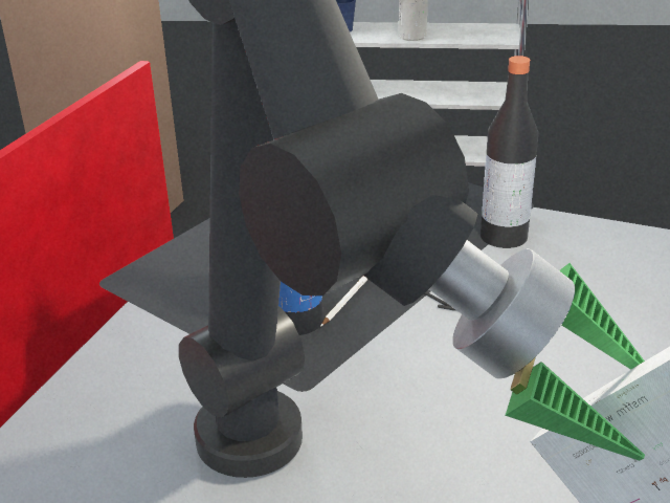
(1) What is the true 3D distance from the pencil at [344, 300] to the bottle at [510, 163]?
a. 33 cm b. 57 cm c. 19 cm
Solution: a
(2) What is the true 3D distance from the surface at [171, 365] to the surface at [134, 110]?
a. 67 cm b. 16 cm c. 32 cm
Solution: a
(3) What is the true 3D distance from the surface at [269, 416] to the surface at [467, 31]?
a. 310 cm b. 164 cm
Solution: b
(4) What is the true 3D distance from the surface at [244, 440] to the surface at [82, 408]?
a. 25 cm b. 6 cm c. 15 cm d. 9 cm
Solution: a
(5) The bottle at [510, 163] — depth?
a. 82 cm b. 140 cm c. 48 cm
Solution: b
